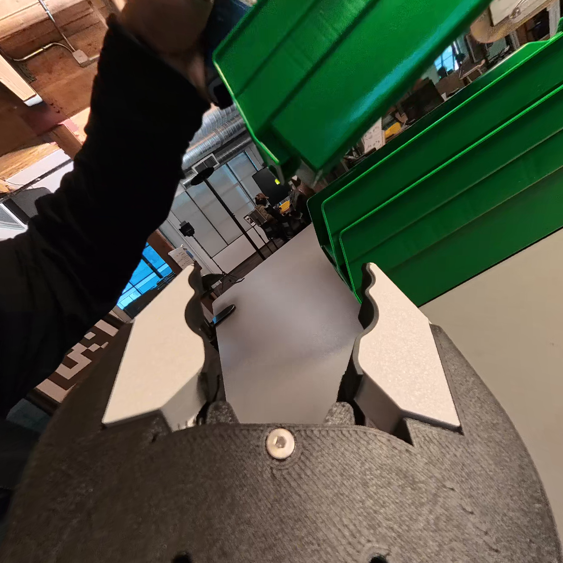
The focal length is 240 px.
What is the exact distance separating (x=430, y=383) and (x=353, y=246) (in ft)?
0.417

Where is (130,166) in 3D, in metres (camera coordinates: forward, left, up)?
(0.228, 0.146, 0.111)

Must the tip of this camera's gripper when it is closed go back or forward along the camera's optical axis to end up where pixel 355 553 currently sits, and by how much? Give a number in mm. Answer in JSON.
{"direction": "back", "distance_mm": 115}

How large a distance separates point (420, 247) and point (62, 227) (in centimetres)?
34.4

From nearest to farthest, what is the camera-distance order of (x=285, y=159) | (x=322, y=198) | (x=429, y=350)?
(x=429, y=350), (x=285, y=159), (x=322, y=198)

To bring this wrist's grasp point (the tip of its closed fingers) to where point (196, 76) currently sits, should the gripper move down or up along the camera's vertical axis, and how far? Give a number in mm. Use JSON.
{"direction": "up", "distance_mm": 167}

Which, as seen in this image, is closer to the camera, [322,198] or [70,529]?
[70,529]

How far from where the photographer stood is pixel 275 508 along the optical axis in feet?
0.138

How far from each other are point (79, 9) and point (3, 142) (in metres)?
1.451

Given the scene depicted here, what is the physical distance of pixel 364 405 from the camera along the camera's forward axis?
70 mm

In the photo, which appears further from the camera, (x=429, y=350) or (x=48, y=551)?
(x=429, y=350)

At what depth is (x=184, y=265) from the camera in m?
2.618

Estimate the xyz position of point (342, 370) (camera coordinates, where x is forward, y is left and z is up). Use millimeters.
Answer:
(209, -54, -79)

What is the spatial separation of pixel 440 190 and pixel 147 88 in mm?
247

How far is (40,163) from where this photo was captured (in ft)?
10.913

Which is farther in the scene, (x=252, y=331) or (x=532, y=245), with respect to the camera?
(x=252, y=331)

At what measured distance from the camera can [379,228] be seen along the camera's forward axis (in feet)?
0.579

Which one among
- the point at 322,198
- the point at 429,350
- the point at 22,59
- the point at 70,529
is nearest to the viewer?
the point at 70,529

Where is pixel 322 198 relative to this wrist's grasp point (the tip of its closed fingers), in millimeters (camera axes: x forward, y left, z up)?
(117, -49, 80)

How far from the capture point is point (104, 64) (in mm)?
196

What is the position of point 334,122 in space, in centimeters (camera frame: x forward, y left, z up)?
(16.0, -3.6, 10.8)

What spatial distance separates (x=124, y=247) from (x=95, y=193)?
2.47 inches

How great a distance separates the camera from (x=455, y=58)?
4.145 meters

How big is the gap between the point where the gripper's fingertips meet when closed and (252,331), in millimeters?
272

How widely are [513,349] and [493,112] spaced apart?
0.490ft

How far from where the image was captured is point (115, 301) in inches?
12.57

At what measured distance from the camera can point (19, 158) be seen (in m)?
2.515
